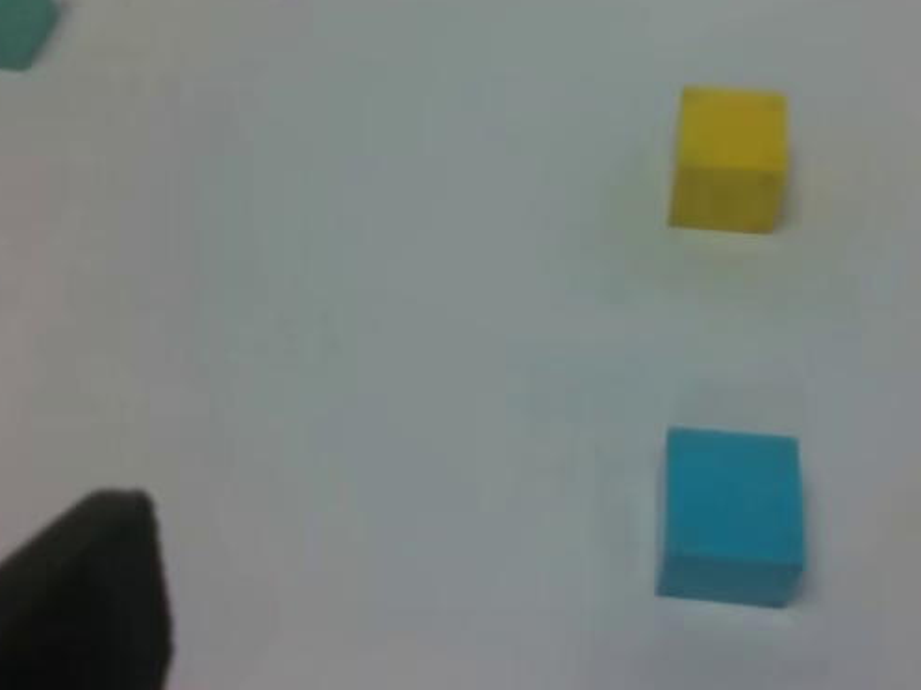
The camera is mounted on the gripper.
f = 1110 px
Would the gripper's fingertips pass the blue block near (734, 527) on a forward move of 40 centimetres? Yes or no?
Yes.
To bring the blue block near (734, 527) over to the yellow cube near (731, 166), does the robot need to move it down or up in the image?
Up.
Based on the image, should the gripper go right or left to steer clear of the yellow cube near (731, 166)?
Left.
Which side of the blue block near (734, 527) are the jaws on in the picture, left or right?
Left.
